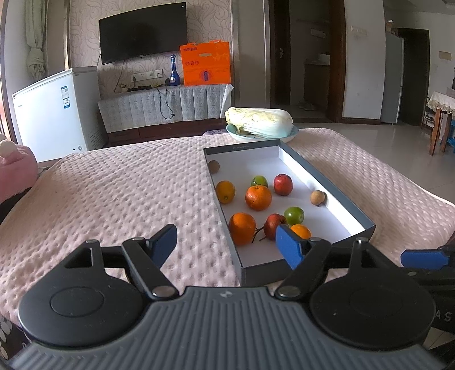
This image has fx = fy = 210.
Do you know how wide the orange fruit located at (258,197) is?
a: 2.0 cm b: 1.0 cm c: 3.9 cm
c
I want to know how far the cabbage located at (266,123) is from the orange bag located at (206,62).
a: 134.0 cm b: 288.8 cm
a
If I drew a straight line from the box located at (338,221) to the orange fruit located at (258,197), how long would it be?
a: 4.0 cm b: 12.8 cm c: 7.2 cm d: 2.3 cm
b
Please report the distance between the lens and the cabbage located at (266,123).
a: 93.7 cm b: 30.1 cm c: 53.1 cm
c
